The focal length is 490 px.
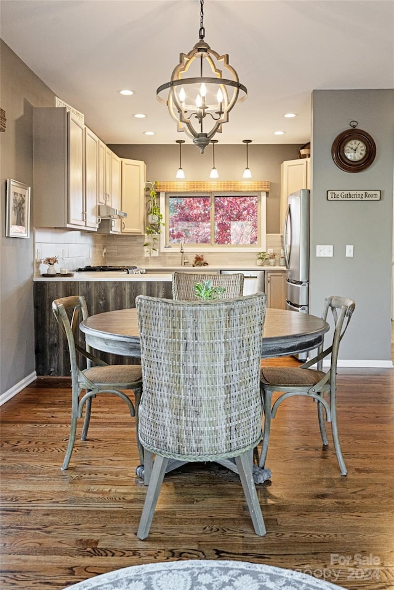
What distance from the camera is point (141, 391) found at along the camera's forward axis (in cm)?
256

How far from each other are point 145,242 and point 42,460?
475cm

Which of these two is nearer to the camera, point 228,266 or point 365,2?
point 365,2

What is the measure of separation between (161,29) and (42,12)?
774 millimetres

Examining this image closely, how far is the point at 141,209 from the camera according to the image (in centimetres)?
675

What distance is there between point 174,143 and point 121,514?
570 centimetres

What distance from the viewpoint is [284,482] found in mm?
2389

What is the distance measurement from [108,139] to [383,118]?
3646 millimetres

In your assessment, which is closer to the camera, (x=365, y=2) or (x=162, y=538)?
(x=162, y=538)

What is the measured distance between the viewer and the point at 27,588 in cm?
164

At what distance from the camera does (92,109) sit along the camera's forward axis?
5176 millimetres

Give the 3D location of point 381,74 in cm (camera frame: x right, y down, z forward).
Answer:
(158, -190, 421)

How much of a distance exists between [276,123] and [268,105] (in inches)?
28.2

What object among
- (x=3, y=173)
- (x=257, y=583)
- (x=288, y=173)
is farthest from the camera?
(x=288, y=173)

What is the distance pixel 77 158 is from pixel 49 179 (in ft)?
1.26

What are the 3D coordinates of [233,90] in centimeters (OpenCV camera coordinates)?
(34, -196, 470)

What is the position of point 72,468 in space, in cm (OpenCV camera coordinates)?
(-64, 89, 254)

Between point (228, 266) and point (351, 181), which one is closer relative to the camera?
point (351, 181)

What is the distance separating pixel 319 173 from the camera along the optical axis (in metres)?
4.71

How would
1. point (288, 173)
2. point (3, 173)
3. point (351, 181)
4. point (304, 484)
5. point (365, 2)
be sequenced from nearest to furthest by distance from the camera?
1. point (304, 484)
2. point (365, 2)
3. point (3, 173)
4. point (351, 181)
5. point (288, 173)

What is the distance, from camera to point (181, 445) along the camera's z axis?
183 centimetres

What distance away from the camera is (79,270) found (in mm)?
5262

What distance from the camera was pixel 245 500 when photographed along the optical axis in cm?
222
